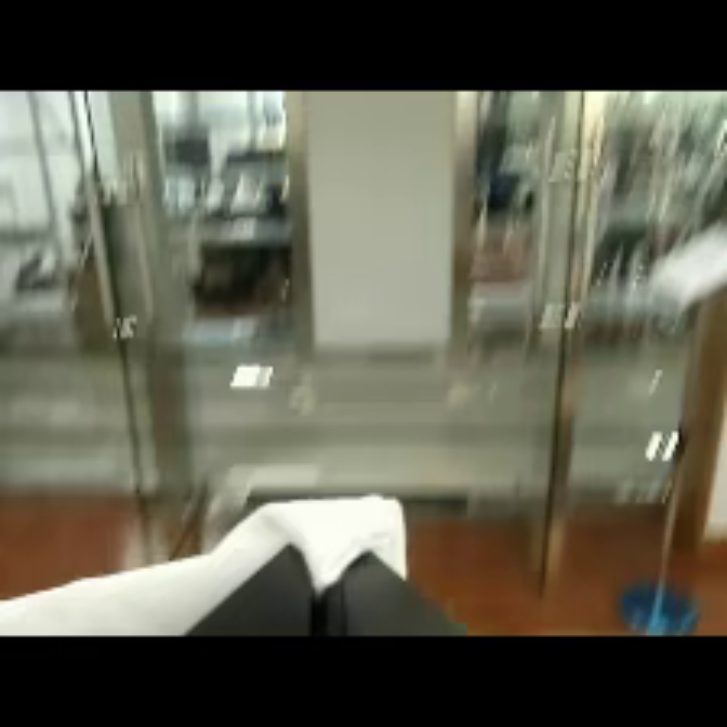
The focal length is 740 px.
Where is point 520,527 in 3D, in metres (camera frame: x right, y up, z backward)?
(0.759, -0.452, -2.749)

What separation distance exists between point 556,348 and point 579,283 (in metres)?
0.245

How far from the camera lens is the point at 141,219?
2325 mm

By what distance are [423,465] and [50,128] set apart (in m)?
1.647

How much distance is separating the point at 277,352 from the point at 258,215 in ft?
1.552

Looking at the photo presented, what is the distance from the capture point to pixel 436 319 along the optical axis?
2.461 metres

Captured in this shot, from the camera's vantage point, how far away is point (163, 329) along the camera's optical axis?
8.363 feet

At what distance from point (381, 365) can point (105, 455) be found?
3.378 ft

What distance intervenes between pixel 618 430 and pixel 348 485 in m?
0.972

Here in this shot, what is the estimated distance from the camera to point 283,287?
2.469 meters

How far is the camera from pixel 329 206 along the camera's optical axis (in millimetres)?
2342

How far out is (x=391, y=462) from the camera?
8.904ft

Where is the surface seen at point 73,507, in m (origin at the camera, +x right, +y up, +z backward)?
(-0.882, -0.375, -2.709)

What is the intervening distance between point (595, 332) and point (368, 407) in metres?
0.802

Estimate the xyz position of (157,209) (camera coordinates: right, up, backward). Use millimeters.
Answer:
(-494, 612, -2327)

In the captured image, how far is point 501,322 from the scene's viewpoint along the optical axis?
245.3cm

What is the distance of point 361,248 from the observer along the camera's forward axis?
2.387 metres

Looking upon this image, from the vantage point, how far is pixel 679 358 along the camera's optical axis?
2.492 m
